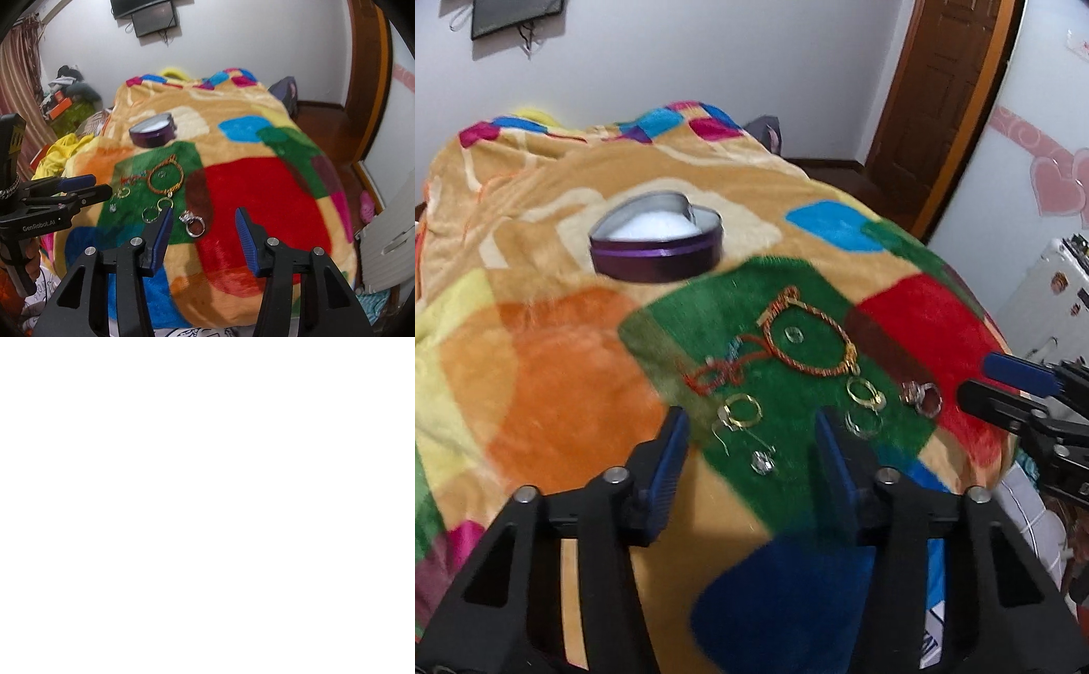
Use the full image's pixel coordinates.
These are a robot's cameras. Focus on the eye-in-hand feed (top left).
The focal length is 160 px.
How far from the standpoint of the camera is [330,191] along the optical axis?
6.64 inches

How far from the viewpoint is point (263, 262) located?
63mm

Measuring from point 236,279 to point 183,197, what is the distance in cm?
11.1

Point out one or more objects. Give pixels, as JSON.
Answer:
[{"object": "silver ring", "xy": [195, 224]}]

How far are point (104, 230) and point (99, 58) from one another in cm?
187.8

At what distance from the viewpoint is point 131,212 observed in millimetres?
180

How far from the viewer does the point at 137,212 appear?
0.179m

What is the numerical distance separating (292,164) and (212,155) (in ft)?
0.372

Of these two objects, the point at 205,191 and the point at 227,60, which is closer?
the point at 205,191

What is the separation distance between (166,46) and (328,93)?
6.203 feet

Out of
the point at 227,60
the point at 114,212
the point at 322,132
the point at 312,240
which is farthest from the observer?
the point at 227,60

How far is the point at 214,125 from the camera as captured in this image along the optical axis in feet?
1.008

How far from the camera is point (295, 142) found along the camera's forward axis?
24.0cm

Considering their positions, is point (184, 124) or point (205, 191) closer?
point (205, 191)

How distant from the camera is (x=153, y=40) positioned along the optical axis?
1073mm

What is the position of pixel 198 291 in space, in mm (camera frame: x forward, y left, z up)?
(120, 4, -113)

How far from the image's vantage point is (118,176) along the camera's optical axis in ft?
0.777

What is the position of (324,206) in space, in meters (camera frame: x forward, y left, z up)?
(0.153, -0.152, -0.043)
